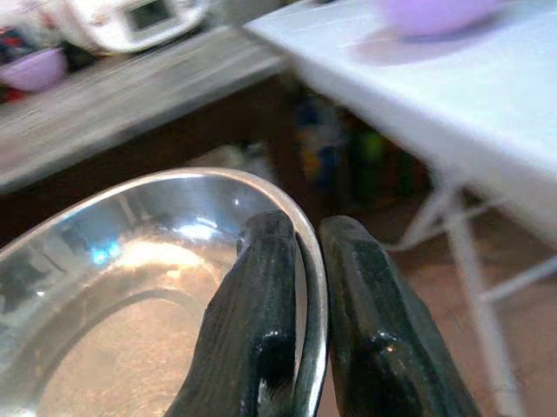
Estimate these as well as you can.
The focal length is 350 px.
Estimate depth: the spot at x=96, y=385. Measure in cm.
13.5 centimetres
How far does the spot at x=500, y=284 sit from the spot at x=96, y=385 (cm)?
98.9 centimetres
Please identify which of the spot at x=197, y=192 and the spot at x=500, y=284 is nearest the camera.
the spot at x=197, y=192
